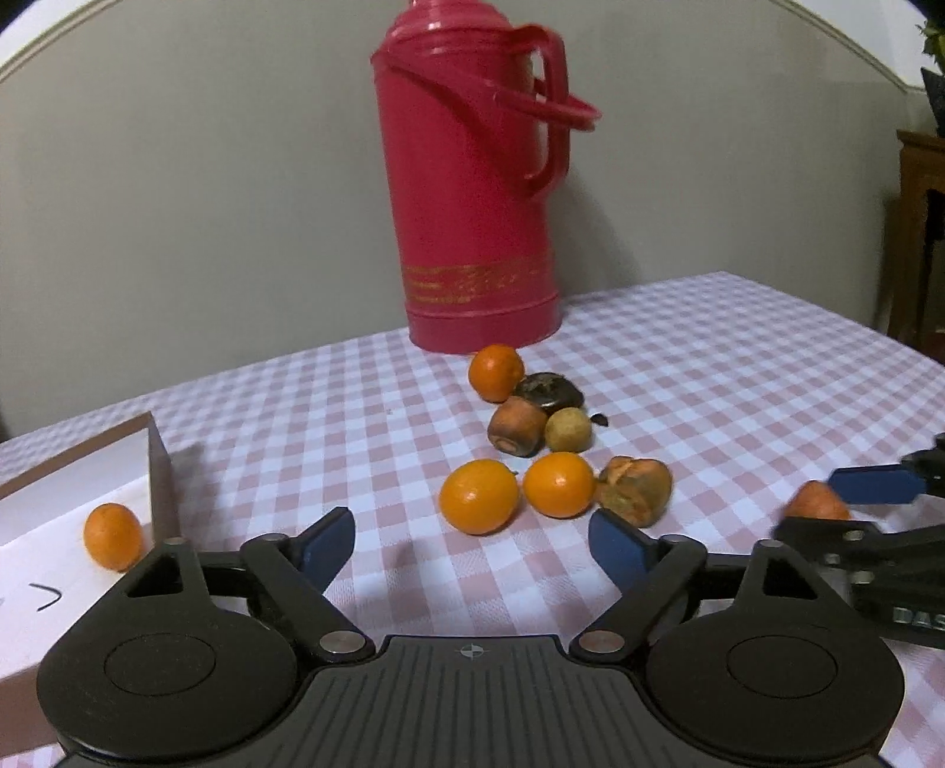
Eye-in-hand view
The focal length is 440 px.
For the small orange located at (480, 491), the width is 1.4 inches.
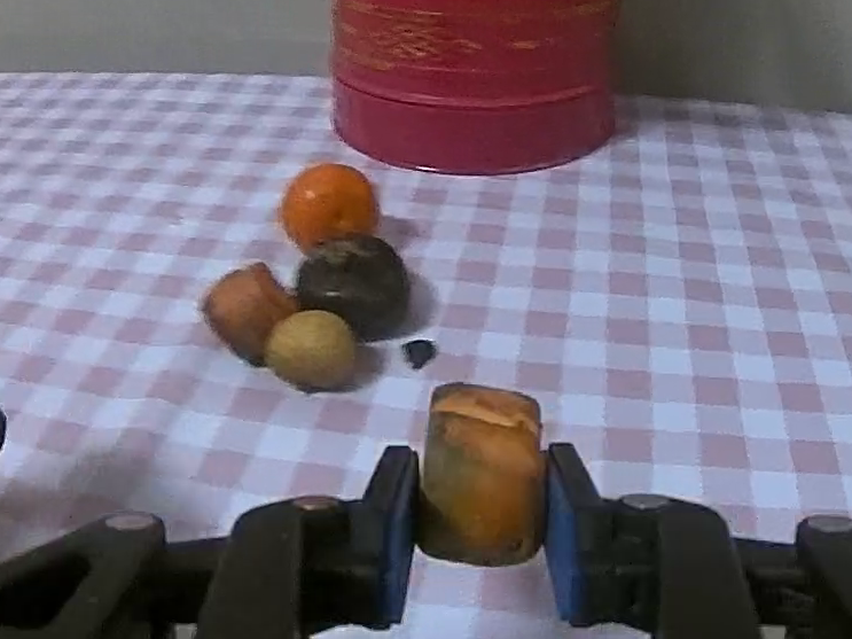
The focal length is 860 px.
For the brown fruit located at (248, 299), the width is 1.1 inches.
